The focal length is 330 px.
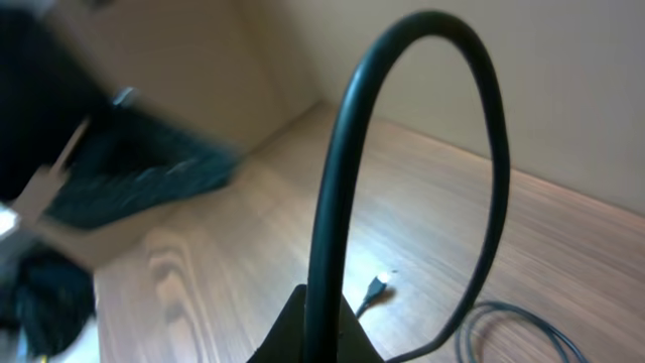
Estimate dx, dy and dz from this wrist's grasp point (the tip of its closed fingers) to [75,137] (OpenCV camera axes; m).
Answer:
(-0.111, -0.054, 0.053)

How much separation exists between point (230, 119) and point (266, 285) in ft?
1.56

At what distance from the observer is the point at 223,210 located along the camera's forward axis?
80.6 cm

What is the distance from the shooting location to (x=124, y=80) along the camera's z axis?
715 millimetres

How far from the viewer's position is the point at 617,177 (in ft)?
1.44

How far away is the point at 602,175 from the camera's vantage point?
45.3 cm

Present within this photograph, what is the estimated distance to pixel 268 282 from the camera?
1.972ft

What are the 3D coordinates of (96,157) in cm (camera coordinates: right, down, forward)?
(-9.8, -1.0, 14.2)

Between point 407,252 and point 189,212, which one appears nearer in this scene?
point 407,252

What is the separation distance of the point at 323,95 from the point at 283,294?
62.3 cm

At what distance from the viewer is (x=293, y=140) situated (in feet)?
2.96

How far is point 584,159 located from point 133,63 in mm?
854

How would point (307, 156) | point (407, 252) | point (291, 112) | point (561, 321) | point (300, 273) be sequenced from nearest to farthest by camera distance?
point (561, 321), point (407, 252), point (300, 273), point (307, 156), point (291, 112)

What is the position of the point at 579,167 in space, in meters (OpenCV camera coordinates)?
(0.381, -0.019, 0.473)

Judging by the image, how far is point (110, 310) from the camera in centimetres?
71.2

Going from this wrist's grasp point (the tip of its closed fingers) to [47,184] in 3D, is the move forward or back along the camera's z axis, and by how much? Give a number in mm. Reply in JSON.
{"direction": "forward", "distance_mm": 42}

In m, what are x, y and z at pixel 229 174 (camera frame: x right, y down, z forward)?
(-0.036, -0.002, 0.130)

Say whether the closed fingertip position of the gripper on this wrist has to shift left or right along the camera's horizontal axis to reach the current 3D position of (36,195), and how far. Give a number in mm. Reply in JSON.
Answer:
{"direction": "left", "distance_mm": 117}

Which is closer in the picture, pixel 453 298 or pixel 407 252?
pixel 453 298

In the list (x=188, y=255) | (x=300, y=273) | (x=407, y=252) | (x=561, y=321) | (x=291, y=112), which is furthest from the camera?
(x=291, y=112)

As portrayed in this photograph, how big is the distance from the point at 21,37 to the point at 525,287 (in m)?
0.54

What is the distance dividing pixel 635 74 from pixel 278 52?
73.2cm

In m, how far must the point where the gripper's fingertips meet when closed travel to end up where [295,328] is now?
0.03

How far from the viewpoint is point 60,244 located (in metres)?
0.77

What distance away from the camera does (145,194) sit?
0.13 meters

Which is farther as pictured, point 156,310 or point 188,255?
point 188,255

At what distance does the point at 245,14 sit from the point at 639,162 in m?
0.80
